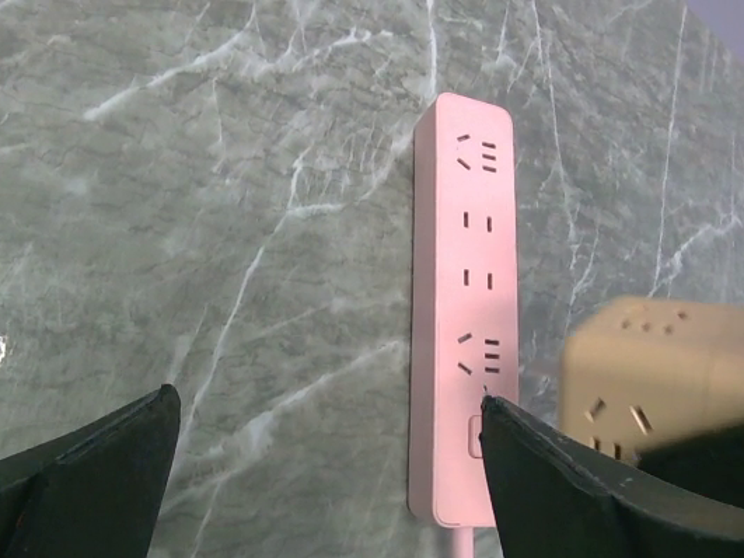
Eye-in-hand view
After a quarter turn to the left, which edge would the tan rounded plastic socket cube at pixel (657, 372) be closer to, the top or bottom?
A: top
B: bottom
A
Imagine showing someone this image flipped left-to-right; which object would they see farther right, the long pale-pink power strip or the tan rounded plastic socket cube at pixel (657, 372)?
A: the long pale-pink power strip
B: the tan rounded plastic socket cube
A
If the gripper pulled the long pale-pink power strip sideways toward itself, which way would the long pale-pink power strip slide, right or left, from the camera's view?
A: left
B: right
A
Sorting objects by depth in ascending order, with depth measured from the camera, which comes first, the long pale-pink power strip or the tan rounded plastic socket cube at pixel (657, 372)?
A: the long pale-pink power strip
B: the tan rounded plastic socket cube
B
